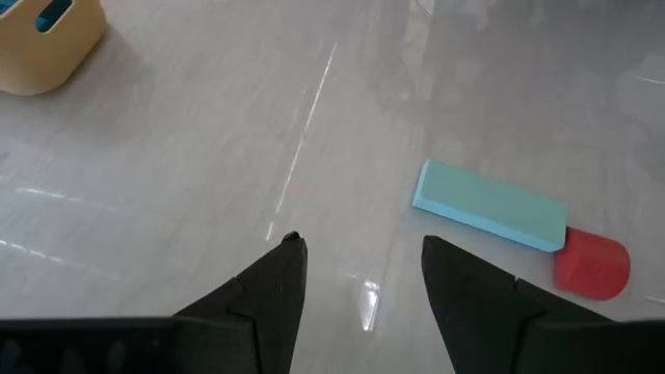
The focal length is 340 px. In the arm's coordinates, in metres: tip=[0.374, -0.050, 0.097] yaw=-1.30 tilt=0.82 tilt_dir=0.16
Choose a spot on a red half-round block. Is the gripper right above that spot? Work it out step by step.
Red half-round block: at (592, 264)
Spot straight below the gripper: (335, 295)
Gap right in the image: about 0.144 m
Gap up in the image: about 0.015 m
Image right, in the arm's axes = (cos(yaw), sin(yaw)) = (cos(-1.30), sin(-1.30)) = (0.267, -0.964)
Image up, in the arm's axes = (-sin(yaw), cos(yaw)) = (0.964, 0.267)
Move = gap right * image right + gap up * image up = 0.144 * (0.267, -0.964) + 0.015 * (0.964, 0.267) = (0.053, -0.135) m
Target = tip + move = (0.374, -0.050) + (0.053, -0.135) = (0.427, -0.185) m
Distance to move = sqrt(0.053^2 + (-0.135)^2) = 0.145 m
Lined up (within 0.02 m)? 0.145 >= 0.02, so no
